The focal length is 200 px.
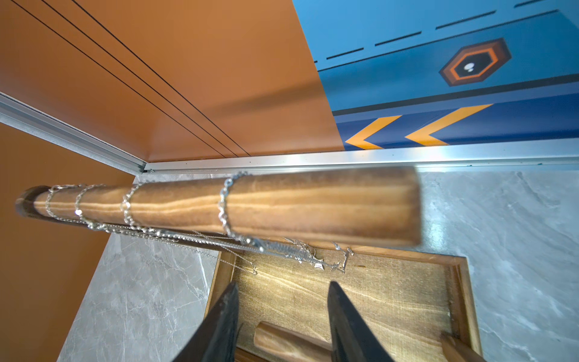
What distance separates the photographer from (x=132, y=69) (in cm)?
27.1

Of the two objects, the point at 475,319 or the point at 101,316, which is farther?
the point at 101,316

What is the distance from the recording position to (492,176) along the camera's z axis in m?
0.23

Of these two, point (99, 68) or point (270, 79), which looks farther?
point (99, 68)

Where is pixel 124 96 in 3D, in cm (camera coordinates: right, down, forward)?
(-26.1, -12.2, 33.3)

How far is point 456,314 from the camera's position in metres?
0.20

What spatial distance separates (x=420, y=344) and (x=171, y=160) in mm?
617

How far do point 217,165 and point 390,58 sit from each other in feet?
1.25

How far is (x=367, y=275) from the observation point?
250 millimetres

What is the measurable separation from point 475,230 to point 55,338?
0.82 metres

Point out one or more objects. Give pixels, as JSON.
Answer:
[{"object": "long crossbar", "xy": [314, 207]}]

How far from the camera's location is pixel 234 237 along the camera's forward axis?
2.46 inches

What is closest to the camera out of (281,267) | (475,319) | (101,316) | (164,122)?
(475,319)

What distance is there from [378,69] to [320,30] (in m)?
0.07

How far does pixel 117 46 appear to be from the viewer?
0.786 ft

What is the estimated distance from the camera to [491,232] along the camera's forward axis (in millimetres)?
217

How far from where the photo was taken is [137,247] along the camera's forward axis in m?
0.47

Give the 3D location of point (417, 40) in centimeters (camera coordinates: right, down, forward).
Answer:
(11.6, -10.8, 17.3)
